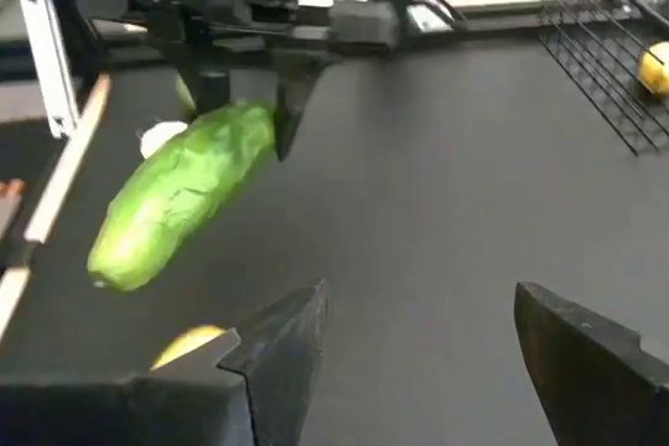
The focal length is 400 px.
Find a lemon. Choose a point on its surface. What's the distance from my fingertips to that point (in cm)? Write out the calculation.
Where the fingertips would meet: pixel (427, 293), depth ≈ 10.9 cm
Lemon: pixel (667, 63), depth ≈ 42.9 cm
Forward = object depth - fingertip depth = 42.9 - 10.9 = 32.0 cm
Right of the fingertips ≈ 28.9 cm
Down from the fingertips ≈ -19.2 cm
Straight-line distance = √(forward² + right² + down²) = √(32.0² + 28.9² + (-19.2)²) = 47.2 cm
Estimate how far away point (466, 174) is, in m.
0.37
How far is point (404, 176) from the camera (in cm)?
37.1
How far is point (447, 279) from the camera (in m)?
0.30
